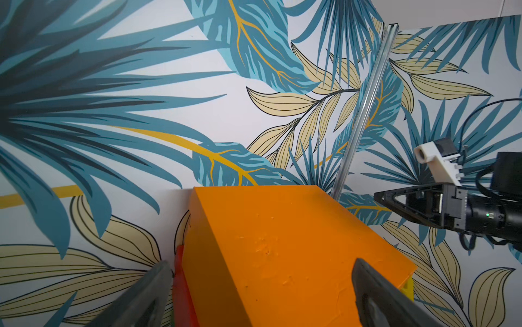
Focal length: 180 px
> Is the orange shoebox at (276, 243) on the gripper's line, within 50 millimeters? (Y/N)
N
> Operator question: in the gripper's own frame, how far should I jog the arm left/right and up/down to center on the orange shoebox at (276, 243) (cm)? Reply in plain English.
To center the orange shoebox at (276, 243) on the tool axis, the gripper moves 2 centimeters right and 12 centimeters down.
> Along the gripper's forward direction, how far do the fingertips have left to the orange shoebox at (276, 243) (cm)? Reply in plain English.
Only counting the approach direction, the orange shoebox at (276, 243) is forward of the fingertip plane by 12 centimeters.
